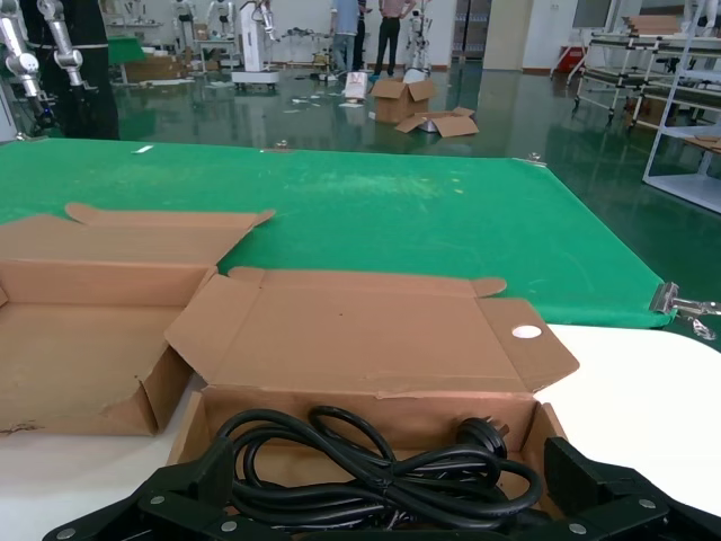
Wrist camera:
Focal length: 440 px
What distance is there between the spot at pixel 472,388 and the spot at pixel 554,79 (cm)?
683.4
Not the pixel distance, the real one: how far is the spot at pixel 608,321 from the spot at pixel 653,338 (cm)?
4.4
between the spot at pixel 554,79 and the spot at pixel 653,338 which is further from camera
spot at pixel 554,79
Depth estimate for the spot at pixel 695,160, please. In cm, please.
316.7
